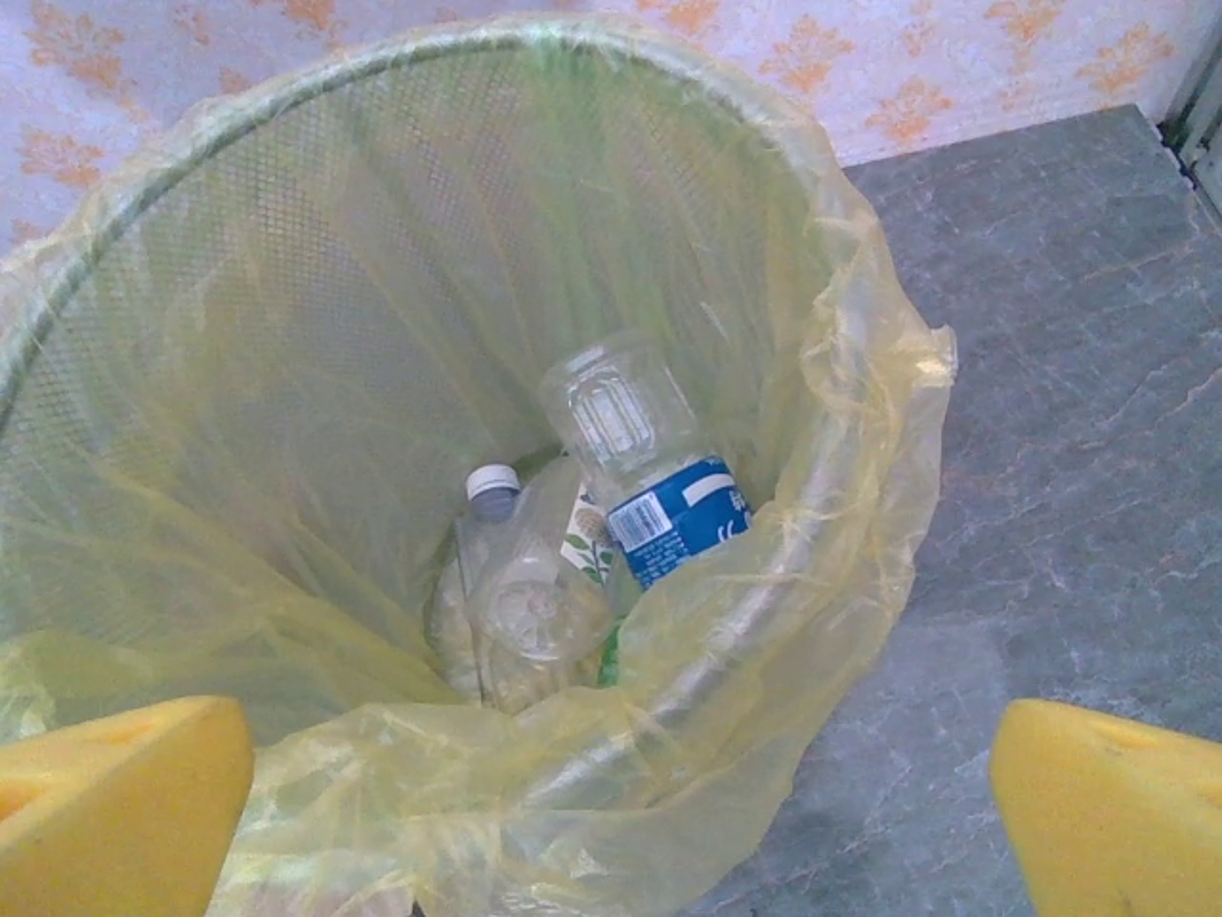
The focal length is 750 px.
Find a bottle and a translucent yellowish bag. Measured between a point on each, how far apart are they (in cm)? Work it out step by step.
Bottle: pixel (617, 409), depth ≈ 34.4 cm
Translucent yellowish bag: pixel (302, 316), depth ≈ 32.3 cm
Difference in the image plane ≈ 14.2 cm
Depth difference = 34.4 - 32.3 = 2.1 cm
Straight-line distance = sqrt(difference in the image plane^2 + depth difference^2) = sqrt(14.2^2 + 2.1^2) = 14.4 cm
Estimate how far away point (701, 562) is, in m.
0.163
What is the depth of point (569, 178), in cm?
28.3
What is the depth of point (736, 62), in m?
0.481
